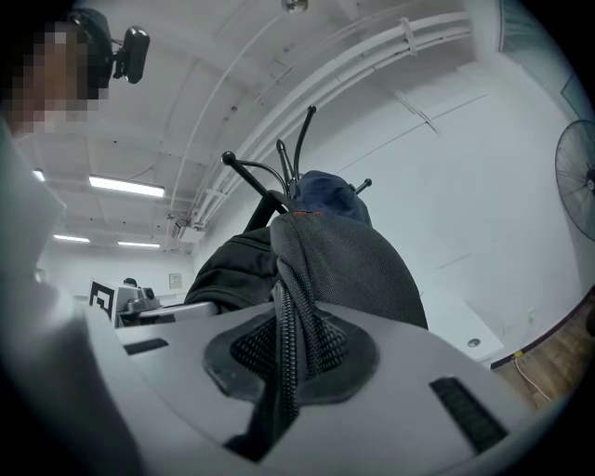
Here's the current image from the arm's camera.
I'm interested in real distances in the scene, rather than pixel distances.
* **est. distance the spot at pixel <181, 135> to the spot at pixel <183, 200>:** 1.55 m
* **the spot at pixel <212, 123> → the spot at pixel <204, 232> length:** 2.59 m
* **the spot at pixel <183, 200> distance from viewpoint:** 2.64 m
